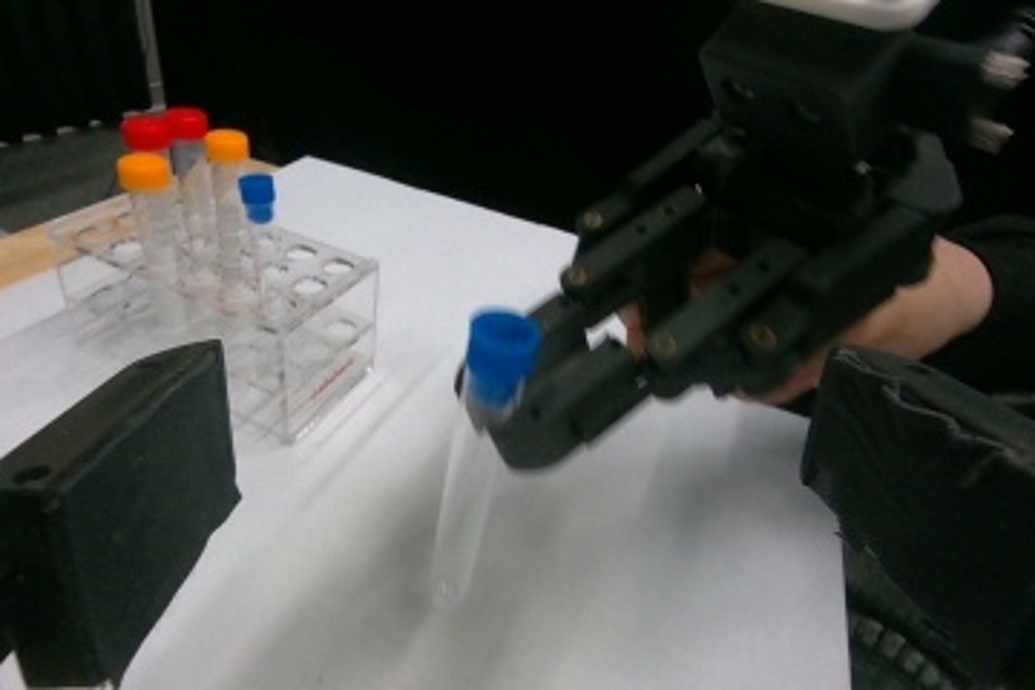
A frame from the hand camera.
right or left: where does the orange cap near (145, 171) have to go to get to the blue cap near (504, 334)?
right
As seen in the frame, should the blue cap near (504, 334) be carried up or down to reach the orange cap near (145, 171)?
up
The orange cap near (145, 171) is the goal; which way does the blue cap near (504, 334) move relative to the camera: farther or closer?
farther
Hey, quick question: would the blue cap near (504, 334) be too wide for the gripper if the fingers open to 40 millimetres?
no
